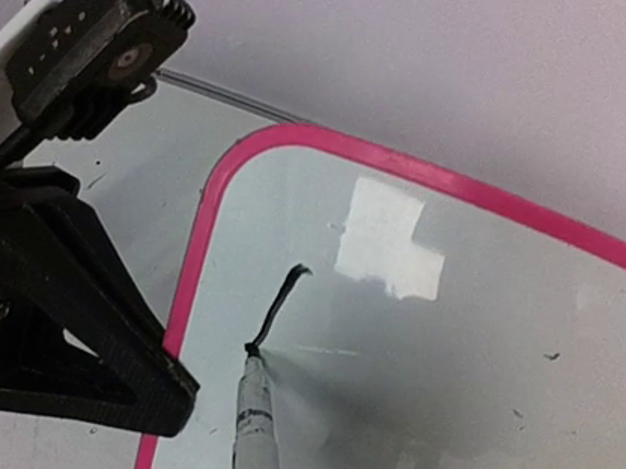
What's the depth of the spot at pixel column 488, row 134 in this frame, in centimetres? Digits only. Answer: 49
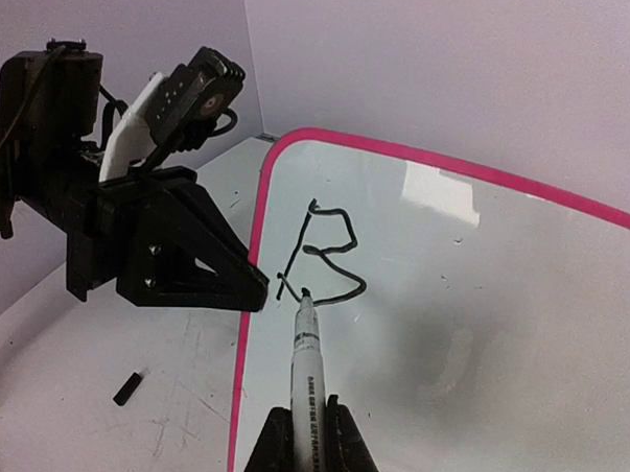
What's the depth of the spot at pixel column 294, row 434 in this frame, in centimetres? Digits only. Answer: 8
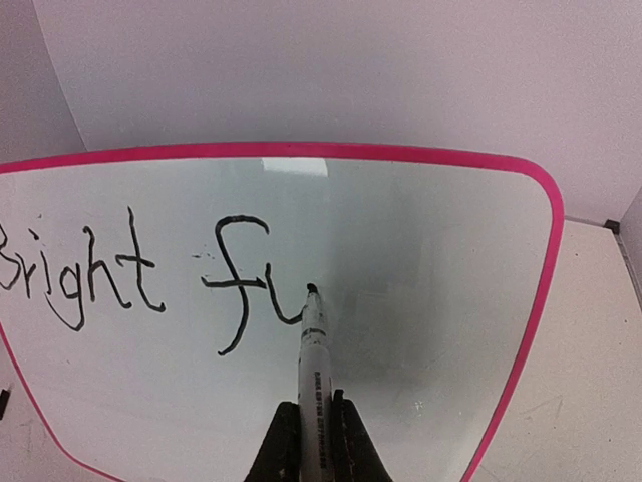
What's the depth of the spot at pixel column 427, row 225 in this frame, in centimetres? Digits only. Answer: 12
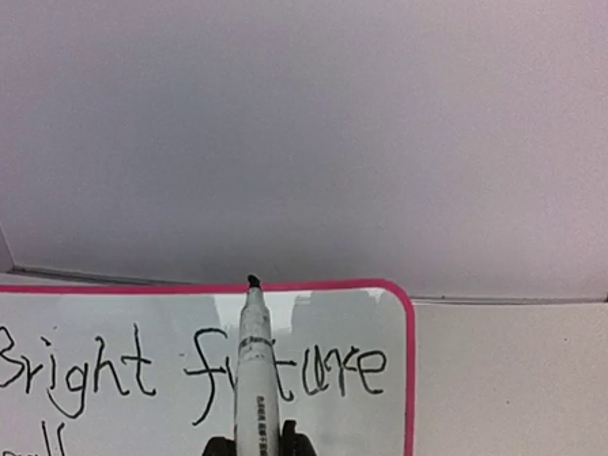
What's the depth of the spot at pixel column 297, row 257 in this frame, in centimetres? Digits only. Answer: 71
